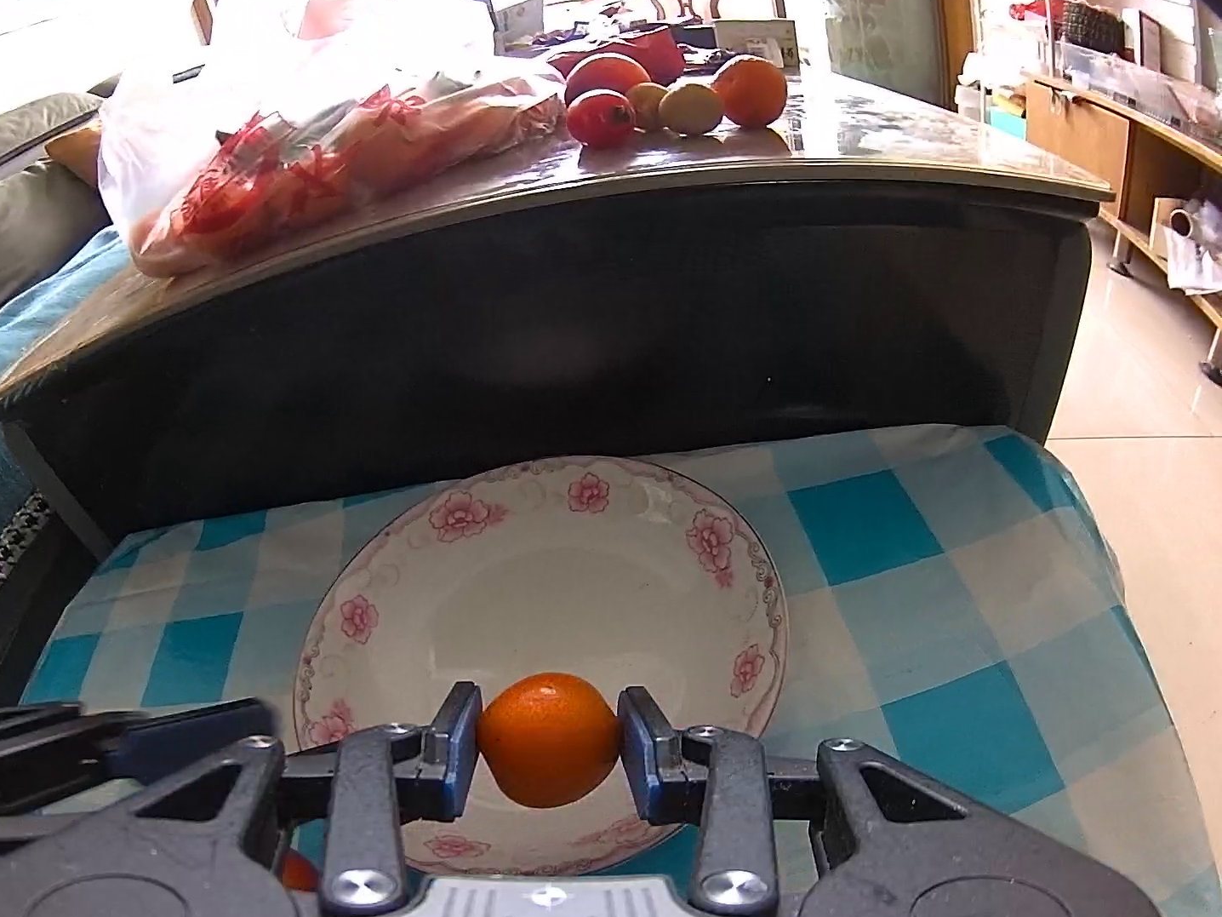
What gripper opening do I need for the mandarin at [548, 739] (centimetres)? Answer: approximately 2.8cm
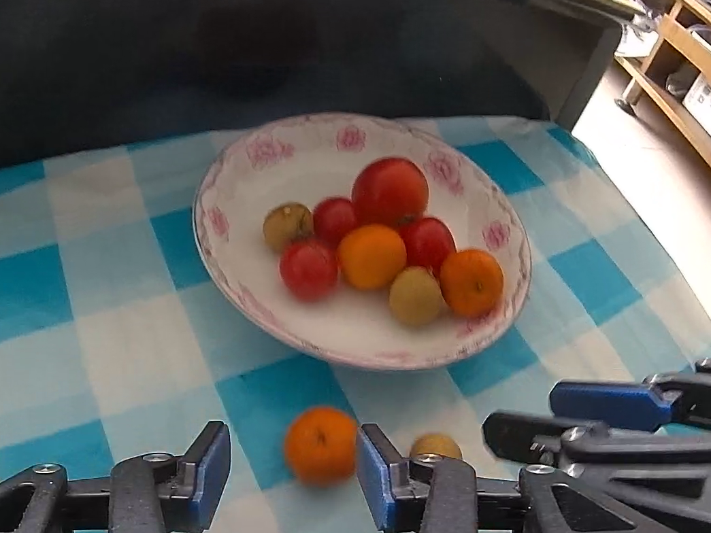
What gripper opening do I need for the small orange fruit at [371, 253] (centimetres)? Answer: approximately 3.4cm
